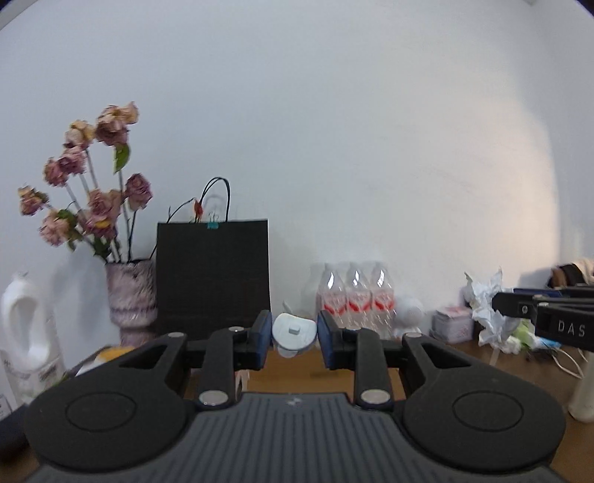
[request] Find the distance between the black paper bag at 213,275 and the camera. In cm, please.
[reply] 56.2 cm
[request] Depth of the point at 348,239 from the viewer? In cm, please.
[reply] 69.0 cm
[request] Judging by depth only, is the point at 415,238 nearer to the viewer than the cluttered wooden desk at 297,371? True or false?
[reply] false
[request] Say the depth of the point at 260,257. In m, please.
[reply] 0.565 m
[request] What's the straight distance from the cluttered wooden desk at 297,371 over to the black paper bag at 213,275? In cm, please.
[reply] 26.6 cm
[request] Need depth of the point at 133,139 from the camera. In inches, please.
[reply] 25.2 in
